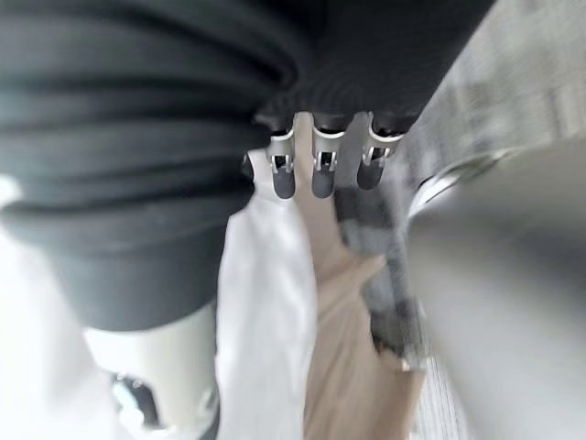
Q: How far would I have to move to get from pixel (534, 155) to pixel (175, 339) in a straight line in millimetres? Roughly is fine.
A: approx. 186 mm
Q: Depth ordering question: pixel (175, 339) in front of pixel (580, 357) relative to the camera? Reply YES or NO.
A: YES
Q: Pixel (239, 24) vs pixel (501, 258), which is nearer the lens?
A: pixel (239, 24)
